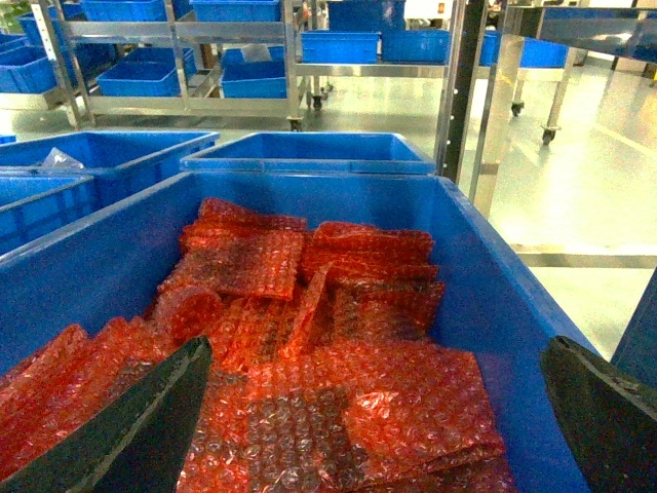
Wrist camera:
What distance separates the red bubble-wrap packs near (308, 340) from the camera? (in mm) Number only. 331
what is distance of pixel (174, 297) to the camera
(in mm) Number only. 377
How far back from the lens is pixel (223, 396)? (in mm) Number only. 271
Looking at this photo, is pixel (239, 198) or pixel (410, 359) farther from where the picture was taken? pixel (239, 198)
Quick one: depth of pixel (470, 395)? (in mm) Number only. 265
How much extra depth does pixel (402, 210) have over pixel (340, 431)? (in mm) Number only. 304
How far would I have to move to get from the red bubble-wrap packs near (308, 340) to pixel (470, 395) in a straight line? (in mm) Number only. 129
